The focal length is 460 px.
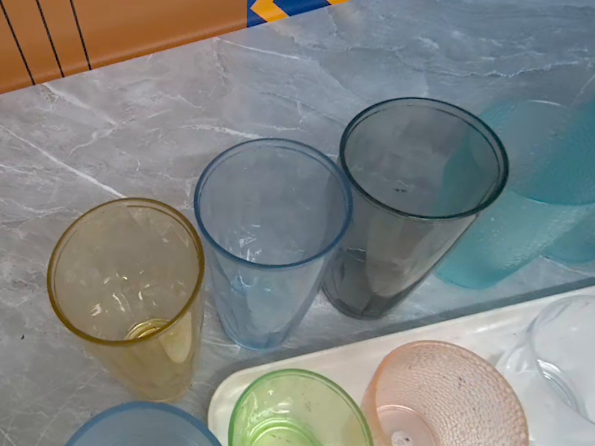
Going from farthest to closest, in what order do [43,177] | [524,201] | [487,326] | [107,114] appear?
[107,114], [43,177], [487,326], [524,201]

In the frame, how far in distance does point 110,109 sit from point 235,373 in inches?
12.26

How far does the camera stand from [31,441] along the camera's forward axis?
0.948 ft

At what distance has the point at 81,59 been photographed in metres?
0.530

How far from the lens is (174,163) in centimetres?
44.7

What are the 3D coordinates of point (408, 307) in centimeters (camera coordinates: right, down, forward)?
(7.9, 6.2, 39.3)

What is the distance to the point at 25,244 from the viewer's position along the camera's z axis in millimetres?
376

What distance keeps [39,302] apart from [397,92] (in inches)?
15.74

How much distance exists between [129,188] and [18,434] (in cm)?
22.8

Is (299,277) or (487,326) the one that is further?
(487,326)

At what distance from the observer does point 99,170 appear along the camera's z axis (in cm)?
43.2

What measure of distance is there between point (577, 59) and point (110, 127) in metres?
0.471

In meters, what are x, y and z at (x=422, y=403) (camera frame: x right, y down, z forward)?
(0.076, 0.112, 0.334)

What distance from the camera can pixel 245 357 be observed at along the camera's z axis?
34.9 cm

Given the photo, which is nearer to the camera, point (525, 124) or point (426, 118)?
point (426, 118)

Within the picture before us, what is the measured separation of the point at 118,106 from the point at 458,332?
1.242 feet

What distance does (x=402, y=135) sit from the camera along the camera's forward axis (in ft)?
1.039

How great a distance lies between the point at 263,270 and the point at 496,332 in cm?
22.3

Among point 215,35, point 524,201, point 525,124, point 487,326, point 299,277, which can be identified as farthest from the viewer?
point 215,35

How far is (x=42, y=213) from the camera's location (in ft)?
1.302

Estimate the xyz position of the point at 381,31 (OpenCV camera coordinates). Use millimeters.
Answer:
(82, -197, 578)

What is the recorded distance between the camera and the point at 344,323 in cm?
37.7

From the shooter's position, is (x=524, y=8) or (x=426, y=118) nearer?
(x=426, y=118)
